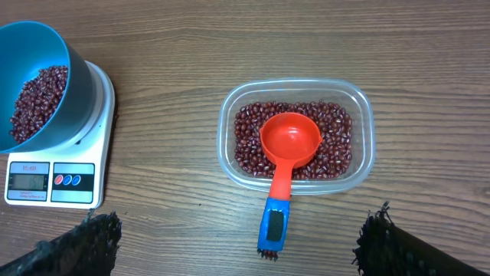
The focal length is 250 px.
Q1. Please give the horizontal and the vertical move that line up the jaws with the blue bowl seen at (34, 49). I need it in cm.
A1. 29.5 centimeters to the left, 3.9 centimeters up

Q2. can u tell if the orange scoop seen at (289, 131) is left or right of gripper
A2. right

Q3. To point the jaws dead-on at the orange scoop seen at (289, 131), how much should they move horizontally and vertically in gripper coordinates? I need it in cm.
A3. 5.4 centimeters to the right, 4.6 centimeters down

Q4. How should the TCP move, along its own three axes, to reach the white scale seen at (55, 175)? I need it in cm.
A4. 27.1 centimeters to the left, 12.6 centimeters down, 22.5 centimeters forward

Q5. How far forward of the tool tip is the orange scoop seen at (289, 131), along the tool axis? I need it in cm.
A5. 20.1 centimeters

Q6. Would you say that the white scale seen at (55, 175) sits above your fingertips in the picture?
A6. yes

